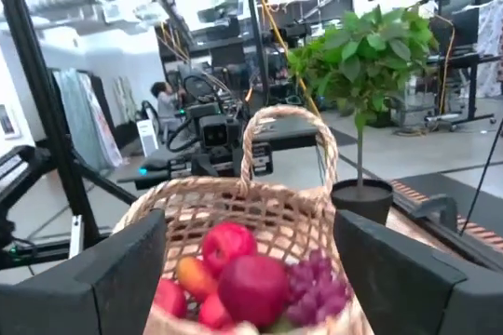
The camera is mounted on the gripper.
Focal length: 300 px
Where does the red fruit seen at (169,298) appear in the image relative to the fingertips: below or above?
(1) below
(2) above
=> 1
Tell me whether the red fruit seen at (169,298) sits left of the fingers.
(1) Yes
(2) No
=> 1
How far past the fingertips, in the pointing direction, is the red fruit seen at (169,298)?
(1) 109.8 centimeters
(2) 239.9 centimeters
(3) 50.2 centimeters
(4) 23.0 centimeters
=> 4
